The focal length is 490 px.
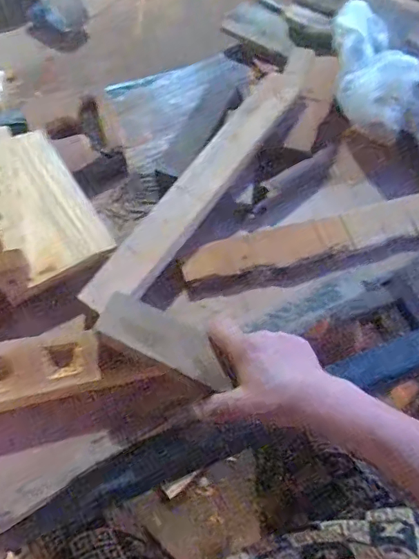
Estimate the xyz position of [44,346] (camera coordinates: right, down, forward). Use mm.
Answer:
(-155, 63, 460)

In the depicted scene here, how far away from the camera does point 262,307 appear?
0.51m

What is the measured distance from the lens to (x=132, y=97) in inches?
27.58

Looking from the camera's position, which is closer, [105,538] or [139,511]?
[105,538]

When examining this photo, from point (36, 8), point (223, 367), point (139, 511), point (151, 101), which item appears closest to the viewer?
point (223, 367)

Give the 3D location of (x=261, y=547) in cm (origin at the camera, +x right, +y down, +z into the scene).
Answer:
(4.3, 22.2, 40.2)

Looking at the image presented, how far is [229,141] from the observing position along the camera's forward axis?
587 millimetres

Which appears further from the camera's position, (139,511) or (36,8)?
(36,8)

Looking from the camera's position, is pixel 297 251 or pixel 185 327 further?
pixel 297 251

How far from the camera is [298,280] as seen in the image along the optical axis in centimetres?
52.1

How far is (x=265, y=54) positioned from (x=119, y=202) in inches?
13.50

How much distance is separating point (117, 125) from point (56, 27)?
165.1 cm

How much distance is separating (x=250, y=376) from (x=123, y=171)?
1.093 ft

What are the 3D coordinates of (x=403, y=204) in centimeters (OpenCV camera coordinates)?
(22.3, -8.6, 55.8)

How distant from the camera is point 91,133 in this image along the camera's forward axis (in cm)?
61.4

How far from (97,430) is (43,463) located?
0.174 feet

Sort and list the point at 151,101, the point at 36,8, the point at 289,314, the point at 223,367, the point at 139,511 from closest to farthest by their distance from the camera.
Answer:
1. the point at 223,367
2. the point at 289,314
3. the point at 139,511
4. the point at 151,101
5. the point at 36,8

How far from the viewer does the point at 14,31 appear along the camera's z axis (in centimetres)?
199.1

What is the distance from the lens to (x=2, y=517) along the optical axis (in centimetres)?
41.8

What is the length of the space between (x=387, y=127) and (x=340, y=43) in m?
0.14

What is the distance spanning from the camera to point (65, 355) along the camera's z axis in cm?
46.1

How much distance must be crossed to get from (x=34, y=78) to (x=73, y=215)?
70.10 inches

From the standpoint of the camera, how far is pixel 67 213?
53.0 cm
